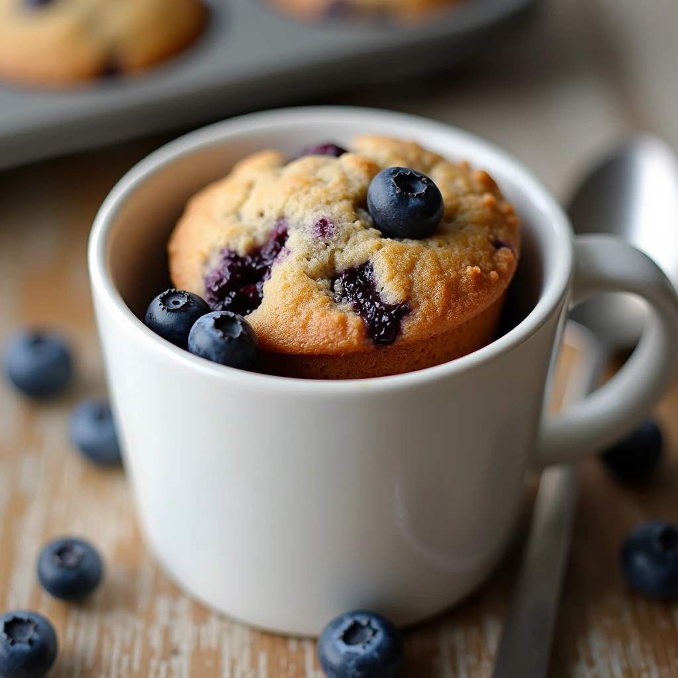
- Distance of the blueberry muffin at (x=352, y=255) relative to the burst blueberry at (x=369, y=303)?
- about 0.4 inches
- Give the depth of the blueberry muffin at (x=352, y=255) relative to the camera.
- about 9.5 inches
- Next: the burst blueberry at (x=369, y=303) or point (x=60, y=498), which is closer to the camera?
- the burst blueberry at (x=369, y=303)
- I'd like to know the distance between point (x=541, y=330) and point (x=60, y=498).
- about 4.6 inches
